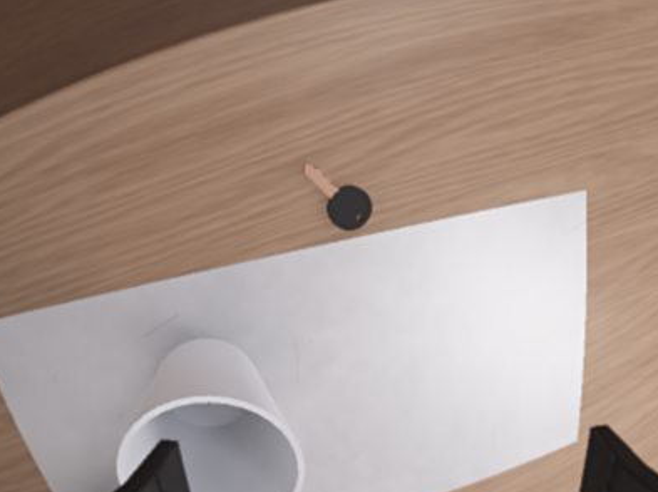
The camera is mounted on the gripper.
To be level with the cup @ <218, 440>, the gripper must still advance 16.8cm.
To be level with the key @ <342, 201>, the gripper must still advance 19.6cm.
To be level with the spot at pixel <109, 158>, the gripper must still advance 16.0cm.
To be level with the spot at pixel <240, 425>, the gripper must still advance 17.7cm.
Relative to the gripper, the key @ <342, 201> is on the left.
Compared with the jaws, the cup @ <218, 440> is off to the left.
